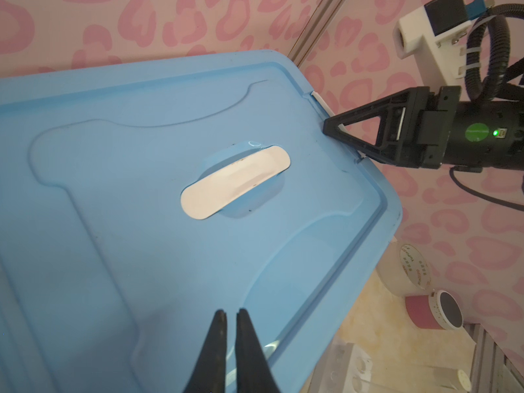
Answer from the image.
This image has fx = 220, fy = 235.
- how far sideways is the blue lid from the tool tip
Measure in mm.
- 71mm left
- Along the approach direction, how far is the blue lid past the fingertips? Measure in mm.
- 20mm
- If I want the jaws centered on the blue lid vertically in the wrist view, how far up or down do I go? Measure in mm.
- 2mm up
